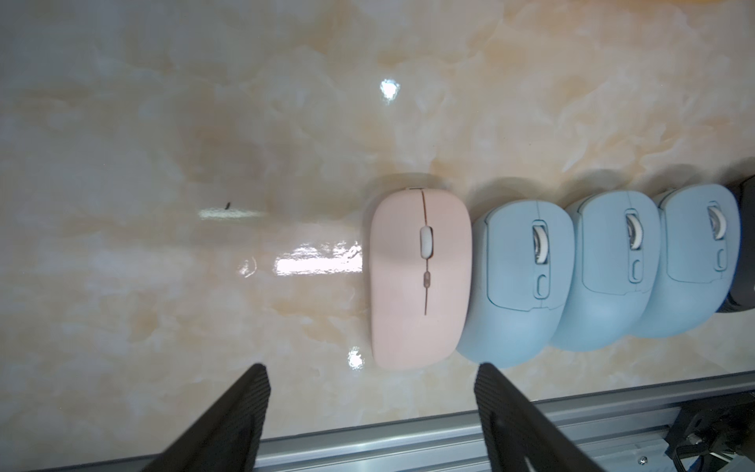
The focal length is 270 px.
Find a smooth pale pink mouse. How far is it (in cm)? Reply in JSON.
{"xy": [420, 233], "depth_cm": 13.6}
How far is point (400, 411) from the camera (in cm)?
20.0
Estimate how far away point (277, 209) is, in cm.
13.7
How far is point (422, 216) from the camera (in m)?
0.136
